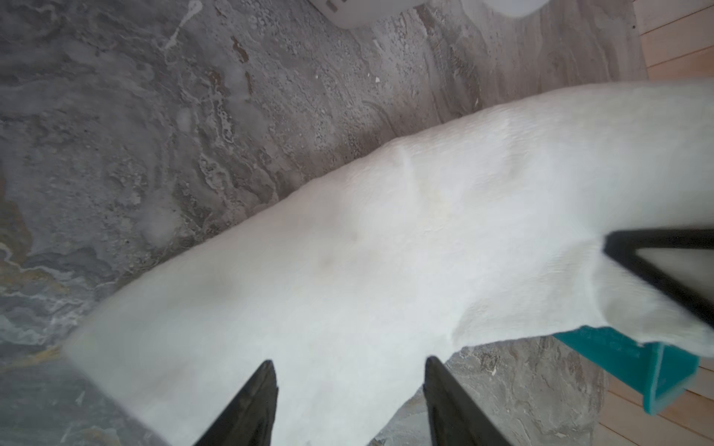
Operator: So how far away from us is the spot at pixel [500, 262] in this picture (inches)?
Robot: approximately 7.4 in
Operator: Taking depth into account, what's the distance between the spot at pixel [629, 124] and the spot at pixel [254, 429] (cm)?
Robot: approximately 23.8 cm
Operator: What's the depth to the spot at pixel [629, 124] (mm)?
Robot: approximately 149 mm
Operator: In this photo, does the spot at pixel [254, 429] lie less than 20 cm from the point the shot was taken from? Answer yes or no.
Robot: yes
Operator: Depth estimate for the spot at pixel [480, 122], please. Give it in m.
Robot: approximately 0.156 m
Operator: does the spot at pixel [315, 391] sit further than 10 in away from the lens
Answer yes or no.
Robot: no
